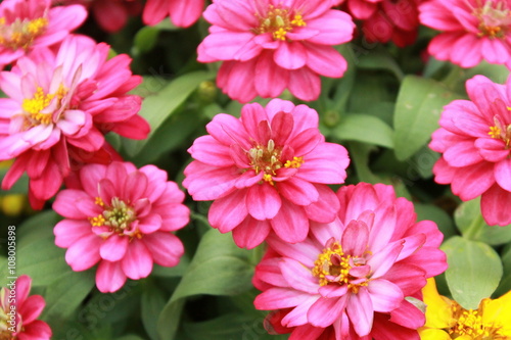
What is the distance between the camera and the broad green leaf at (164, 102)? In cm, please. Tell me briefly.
Looks like 35.8 cm.
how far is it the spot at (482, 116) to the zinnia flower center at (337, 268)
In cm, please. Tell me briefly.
Somewhere around 6.8 cm.
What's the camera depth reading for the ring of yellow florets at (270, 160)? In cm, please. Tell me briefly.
Approximately 29.4 cm.
